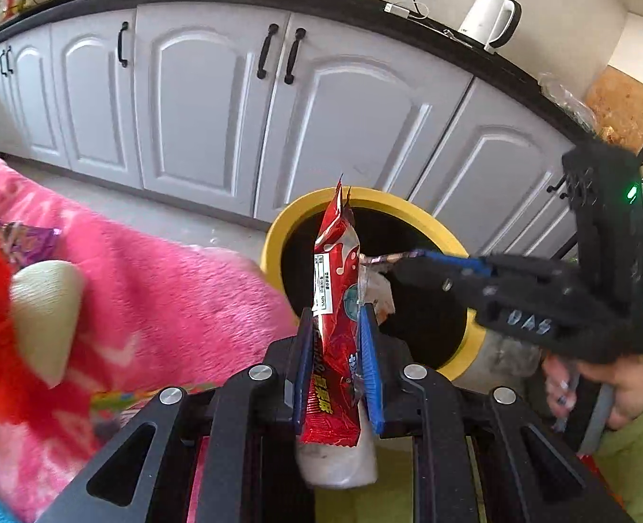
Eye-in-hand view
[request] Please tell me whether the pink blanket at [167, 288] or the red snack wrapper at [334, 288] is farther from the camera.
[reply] pink blanket
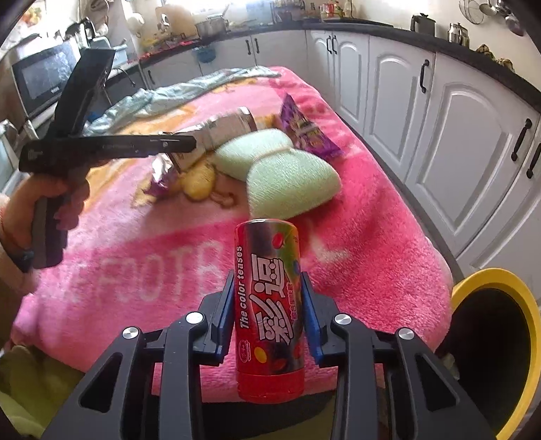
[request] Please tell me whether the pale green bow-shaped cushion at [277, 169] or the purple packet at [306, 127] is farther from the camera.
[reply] purple packet
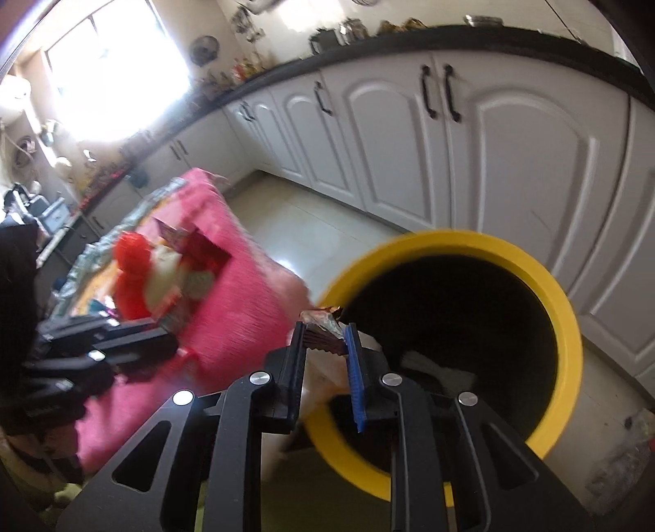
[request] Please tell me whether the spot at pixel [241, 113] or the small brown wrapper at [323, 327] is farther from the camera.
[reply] spot at pixel [241, 113]
